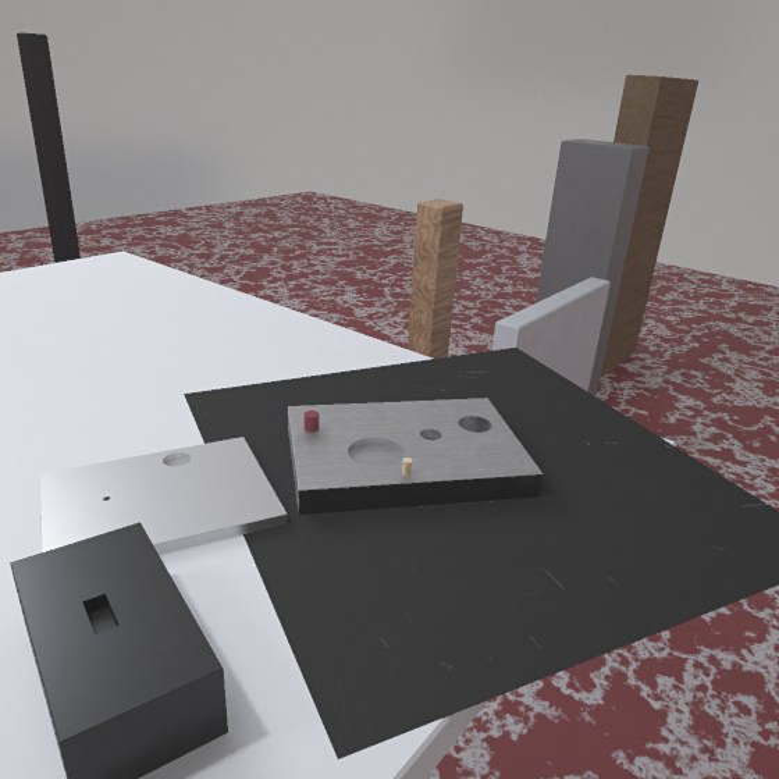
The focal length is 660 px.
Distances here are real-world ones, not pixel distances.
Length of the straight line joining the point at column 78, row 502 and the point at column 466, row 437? approximately 27.6 cm
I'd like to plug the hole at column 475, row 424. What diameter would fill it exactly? approximately 2.7 cm
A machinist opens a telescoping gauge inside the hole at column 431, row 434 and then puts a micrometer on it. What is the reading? approximately 1.7 cm
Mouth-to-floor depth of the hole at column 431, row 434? approximately 0.7 cm
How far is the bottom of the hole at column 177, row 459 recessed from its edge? approximately 0.5 cm
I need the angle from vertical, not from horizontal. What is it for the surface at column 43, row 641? approximately 90°
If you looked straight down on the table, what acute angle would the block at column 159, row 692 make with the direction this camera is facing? approximately 37°
